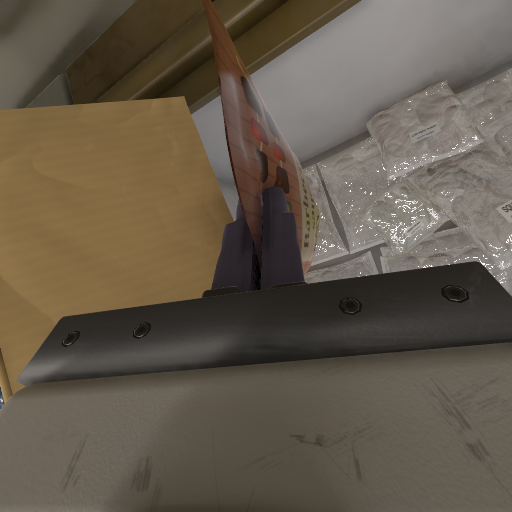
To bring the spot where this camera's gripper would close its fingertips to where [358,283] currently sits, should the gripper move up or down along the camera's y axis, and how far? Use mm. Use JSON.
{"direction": "down", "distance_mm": 35}

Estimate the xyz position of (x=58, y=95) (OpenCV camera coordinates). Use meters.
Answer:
(-0.308, -0.251, 0.421)

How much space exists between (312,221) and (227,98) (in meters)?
0.13

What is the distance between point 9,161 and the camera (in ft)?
0.57

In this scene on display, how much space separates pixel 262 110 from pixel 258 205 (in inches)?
2.51

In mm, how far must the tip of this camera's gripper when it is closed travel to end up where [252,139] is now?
36

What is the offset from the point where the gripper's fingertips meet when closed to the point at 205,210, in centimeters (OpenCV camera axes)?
(-4.3, -0.6, 5.6)

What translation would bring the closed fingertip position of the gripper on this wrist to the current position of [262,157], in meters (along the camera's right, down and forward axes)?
(-0.001, -0.022, -0.011)

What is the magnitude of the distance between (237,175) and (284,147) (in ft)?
0.27

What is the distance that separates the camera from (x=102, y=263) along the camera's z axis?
0.577 ft

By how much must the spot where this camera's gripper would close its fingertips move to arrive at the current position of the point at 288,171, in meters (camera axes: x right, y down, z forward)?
(0.016, -0.025, 0.021)

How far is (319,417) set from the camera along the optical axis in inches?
1.70

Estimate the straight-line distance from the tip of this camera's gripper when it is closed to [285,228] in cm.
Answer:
4.5

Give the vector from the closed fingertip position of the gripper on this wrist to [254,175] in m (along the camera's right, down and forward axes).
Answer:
(-0.005, -0.008, -0.028)

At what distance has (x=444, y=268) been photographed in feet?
0.20

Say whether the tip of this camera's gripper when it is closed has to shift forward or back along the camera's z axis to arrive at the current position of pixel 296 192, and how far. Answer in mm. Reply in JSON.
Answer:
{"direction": "forward", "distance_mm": 31}

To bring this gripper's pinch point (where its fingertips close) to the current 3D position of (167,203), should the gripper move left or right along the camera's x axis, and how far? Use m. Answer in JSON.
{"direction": "left", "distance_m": 0.070}

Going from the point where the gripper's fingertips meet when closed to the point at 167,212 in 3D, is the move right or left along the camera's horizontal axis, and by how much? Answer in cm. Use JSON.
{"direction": "left", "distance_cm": 6.9}

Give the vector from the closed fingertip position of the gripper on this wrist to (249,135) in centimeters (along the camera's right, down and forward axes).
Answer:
(-0.8, -2.7, -2.5)

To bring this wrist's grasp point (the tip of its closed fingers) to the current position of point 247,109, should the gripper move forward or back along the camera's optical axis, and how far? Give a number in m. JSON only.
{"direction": "back", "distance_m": 0.025}
